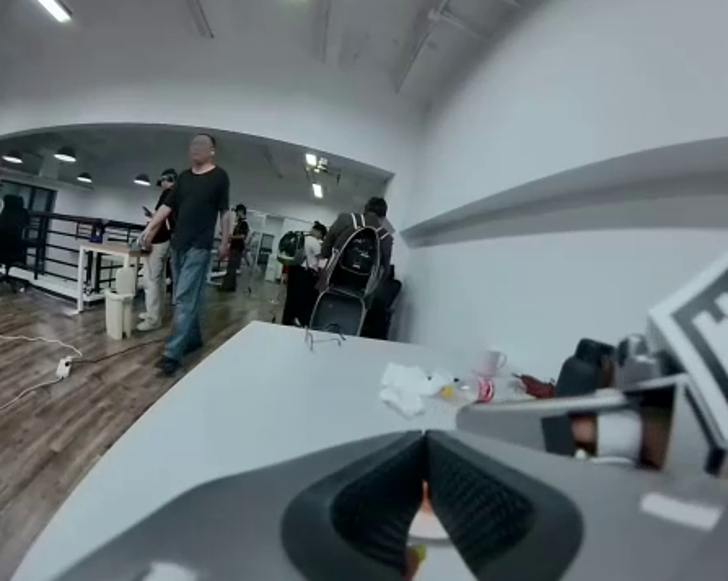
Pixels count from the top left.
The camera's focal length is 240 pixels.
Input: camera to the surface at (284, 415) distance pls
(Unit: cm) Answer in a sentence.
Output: Measured from the camera, the surface at (284, 415) is 38.4 cm away.
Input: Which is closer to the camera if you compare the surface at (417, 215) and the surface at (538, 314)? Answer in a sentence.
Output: For the surface at (417, 215) versus the surface at (538, 314), closer to the camera is the surface at (538, 314).
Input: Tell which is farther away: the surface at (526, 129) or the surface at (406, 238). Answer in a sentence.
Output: Given the surface at (526, 129) and the surface at (406, 238), the farther one from the lens is the surface at (406, 238).
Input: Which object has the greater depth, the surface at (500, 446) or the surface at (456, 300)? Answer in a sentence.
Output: Between the surface at (456, 300) and the surface at (500, 446), the one that lies farther from the camera is the surface at (456, 300).
